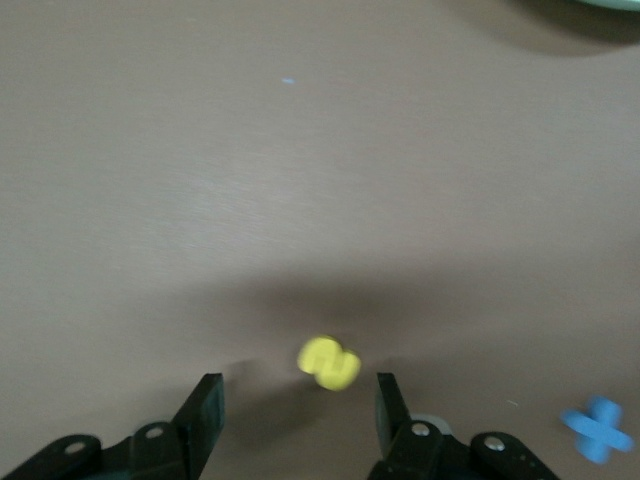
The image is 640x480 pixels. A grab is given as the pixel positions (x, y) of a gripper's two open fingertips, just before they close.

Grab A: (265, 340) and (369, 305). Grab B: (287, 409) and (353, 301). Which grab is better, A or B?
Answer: B

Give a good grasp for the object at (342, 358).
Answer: [[301, 397], [355, 324]]

